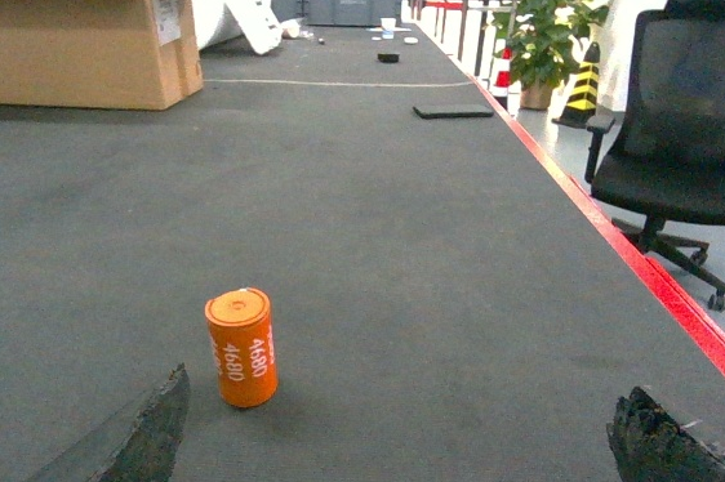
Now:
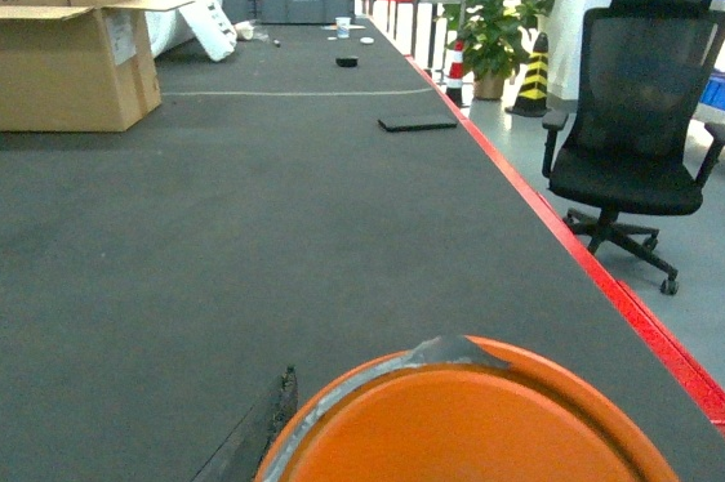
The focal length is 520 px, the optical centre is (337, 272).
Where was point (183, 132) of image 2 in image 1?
[221, 112]
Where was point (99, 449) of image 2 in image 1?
[104, 371]
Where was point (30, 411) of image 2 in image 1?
[43, 336]
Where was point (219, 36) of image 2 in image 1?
[265, 31]
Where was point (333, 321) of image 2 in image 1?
[346, 277]
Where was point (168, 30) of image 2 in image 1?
[216, 26]
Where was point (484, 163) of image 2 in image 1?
[517, 148]
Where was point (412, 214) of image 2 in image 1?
[437, 190]
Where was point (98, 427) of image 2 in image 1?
[105, 353]
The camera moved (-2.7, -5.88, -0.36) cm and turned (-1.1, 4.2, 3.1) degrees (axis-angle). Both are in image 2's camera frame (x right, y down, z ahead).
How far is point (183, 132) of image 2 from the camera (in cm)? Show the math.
In image 1: (221, 112)
Lens distortion: small
Corrected for the turn = (221, 112) rotated by (1.1, -4.2, -3.1) degrees = (170, 105)
Shift in y = 105 - 132 = -27 px
Pixels from centre = 105 - 272 = -167 px
Depth = (focal length × move down - pixels from centre × move ahead) / shift = (520 × (-5.88) - (-167) × (-0.36)) / (-27) = (-3057.6 - 60.12) / (-27) = -3117.72 / (-27) = 115.5 cm
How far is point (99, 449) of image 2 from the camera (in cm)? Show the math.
In image 1: (104, 371)
Lens distortion: small
Corrected for the turn = (104, 371) rotated by (1.1, -4.2, -3.1) degrees = (63, 378)
Shift in y = 378 - 449 = -71 px
Pixels from centre = 378 - 272 = 106 px
Depth = (focal length × move down - pixels from centre × move ahead) / shift = (520 × (-5.88) - 106 × (-0.36)) / (-71) = (-3057.6 - (-38.16)) / (-71) = -3019.44 / (-71) = 42.5 cm
